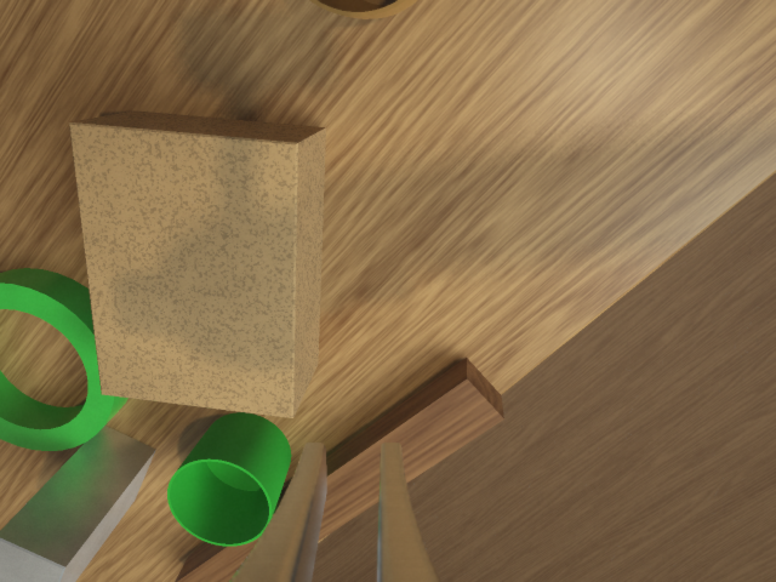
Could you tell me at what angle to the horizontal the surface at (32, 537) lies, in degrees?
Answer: 90
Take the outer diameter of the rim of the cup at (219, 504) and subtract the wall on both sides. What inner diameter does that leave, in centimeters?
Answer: 6
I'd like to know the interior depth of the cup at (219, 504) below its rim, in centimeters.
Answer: 4
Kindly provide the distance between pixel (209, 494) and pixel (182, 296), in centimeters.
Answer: 15
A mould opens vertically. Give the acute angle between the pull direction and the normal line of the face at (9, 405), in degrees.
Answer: 90
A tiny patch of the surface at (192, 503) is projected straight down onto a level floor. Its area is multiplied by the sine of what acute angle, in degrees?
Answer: 2
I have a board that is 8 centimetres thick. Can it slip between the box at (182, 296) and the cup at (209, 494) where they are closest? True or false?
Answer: False
